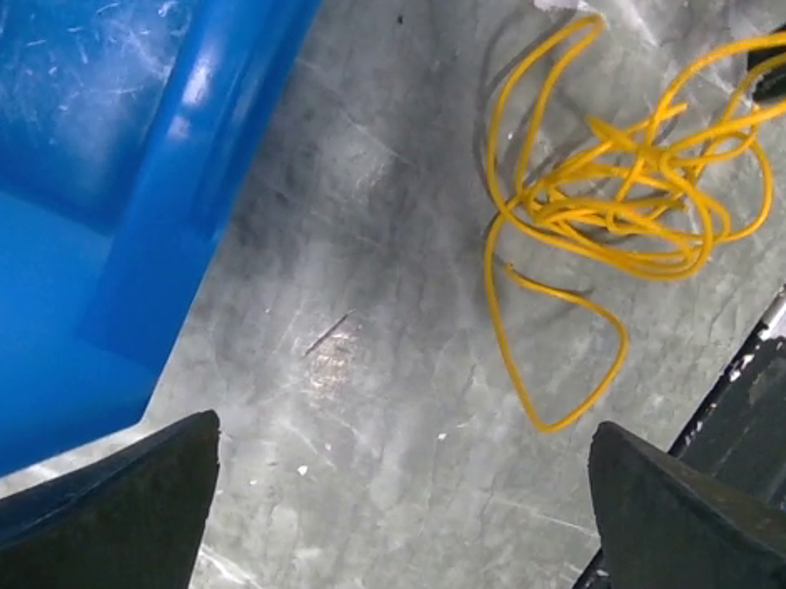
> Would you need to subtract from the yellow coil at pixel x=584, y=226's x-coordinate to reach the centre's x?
yes
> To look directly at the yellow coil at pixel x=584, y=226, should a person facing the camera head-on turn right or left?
left
